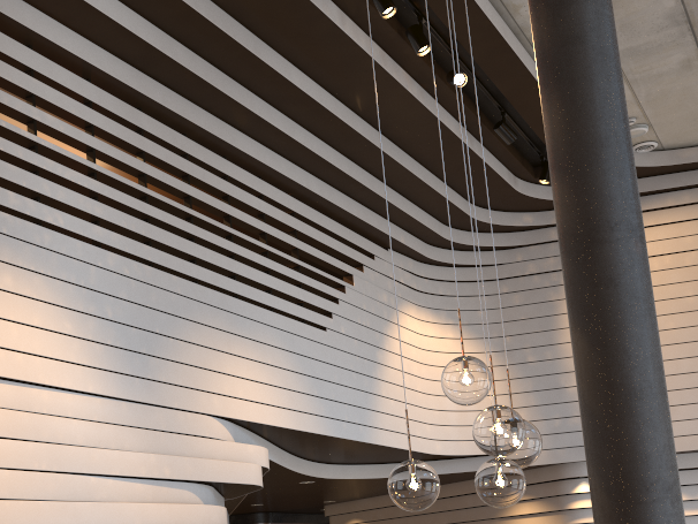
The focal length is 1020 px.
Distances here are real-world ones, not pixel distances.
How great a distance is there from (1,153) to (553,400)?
7966 mm

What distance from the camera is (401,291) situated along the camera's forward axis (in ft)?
39.1

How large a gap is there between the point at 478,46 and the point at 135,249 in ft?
12.0

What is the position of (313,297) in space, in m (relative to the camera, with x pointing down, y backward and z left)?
(0.34, -9.80, 0.34)

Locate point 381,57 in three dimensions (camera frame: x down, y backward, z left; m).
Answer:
(-1.70, -8.93, -0.26)

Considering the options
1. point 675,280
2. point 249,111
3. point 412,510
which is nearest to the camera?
point 412,510

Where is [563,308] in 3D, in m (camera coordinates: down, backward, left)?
(0.58, -12.65, -2.59)

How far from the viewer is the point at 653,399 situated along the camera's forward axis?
176 inches

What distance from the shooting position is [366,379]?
1052cm

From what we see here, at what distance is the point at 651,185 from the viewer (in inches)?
495

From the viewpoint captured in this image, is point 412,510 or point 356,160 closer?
point 412,510

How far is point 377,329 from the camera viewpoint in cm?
1104

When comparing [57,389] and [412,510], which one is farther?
[57,389]

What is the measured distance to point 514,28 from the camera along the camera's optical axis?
9.33m

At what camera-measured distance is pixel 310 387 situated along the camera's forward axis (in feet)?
30.6

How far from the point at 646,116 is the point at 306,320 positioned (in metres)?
4.48

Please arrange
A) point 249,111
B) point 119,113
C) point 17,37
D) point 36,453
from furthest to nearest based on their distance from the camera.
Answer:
point 249,111
point 119,113
point 17,37
point 36,453

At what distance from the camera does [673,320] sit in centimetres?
1233

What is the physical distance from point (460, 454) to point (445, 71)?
4.65 m

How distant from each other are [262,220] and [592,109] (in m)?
4.88

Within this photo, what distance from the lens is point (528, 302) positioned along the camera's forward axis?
12.8 m

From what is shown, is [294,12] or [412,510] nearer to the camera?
[412,510]

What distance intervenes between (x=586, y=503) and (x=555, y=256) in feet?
9.97
